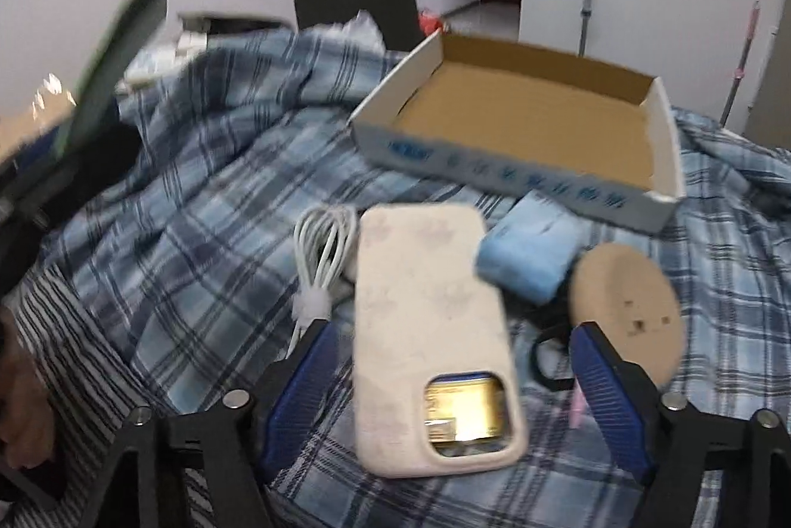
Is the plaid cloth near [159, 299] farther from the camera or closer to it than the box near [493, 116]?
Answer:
closer
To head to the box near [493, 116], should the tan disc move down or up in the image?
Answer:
up
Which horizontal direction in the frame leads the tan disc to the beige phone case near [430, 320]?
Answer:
left
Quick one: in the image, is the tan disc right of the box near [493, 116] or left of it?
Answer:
right
